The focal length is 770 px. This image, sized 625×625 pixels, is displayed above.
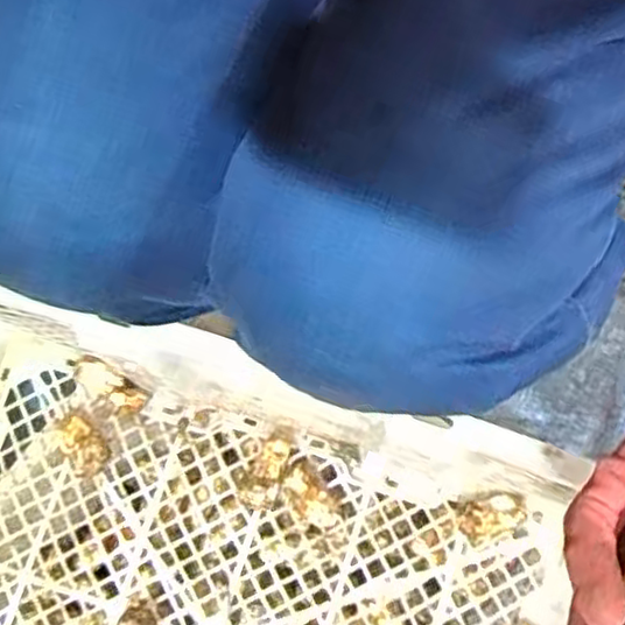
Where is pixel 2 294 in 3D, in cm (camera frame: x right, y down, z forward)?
(-16.3, -1.0, 41.4)

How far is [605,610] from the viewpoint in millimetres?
243

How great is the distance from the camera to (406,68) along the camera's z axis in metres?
0.248

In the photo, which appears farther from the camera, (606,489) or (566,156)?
(606,489)

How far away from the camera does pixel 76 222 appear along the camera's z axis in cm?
28.7

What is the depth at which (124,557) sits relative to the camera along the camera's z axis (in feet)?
1.733

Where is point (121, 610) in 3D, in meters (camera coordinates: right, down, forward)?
(-0.124, 0.193, 0.524)

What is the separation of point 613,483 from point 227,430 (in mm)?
306

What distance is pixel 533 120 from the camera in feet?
0.802

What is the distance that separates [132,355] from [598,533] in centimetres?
25.9

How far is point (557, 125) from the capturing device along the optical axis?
24.7cm

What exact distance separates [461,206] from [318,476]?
0.315m

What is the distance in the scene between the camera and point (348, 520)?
20.72 inches

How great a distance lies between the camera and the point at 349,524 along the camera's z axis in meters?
0.526

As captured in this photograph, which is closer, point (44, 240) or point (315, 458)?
point (44, 240)

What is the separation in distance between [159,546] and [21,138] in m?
0.329

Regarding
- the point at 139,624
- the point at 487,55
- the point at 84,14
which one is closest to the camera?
the point at 487,55

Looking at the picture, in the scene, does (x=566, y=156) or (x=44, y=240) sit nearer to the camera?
(x=566, y=156)

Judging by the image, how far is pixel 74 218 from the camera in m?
0.287

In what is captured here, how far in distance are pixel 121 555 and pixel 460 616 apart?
22.5cm

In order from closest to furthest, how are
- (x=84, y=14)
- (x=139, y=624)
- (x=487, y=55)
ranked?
(x=487, y=55), (x=84, y=14), (x=139, y=624)

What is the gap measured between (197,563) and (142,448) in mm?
84

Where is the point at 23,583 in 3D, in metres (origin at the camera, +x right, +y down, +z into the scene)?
(-0.190, 0.178, 0.533)
